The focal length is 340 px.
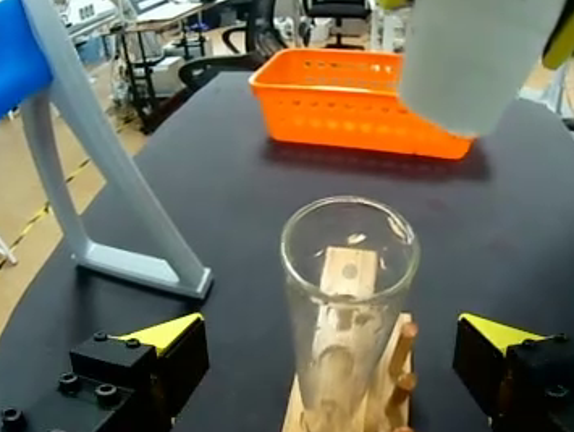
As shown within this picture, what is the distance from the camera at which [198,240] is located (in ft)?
1.106

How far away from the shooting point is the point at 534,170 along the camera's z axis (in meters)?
0.369

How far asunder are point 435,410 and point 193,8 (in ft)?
6.771

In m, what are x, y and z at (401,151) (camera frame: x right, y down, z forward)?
(0.144, -0.081, 0.410)

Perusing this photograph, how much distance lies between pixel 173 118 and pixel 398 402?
0.517m

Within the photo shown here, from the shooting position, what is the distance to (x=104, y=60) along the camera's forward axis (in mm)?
3871

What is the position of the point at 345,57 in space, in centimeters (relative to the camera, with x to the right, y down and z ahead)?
(8.3, -23.6, 46.8)

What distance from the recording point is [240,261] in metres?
0.314

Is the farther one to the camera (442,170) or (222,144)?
(222,144)

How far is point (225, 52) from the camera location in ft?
10.312

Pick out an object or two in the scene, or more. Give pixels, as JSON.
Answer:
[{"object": "white stopper", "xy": [489, 26]}, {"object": "test tube", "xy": [348, 292]}]

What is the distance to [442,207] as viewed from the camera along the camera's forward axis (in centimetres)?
33.9

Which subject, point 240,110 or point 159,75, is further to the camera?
point 159,75

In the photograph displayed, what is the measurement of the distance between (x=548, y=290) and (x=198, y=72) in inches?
56.69

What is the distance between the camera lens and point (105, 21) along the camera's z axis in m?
2.357

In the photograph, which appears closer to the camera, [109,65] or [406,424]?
[406,424]

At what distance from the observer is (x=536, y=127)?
0.449 metres
